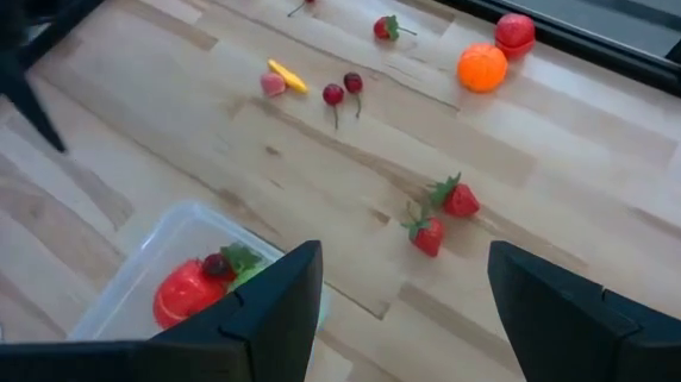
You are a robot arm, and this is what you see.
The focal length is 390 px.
(1) If a horizontal line sweeps up the photo from its bottom edge, which would it touch first, the orange at (x=482, y=63) or the red strawberry at (x=454, y=198)?
Solution: The red strawberry.
(2) Calling sorted(objects, key=lambda o: o.y) on pixel coordinates with y pointing down, which is last, the red strawberry at (x=454, y=198) or the orange at (x=482, y=63)?
Solution: The red strawberry.
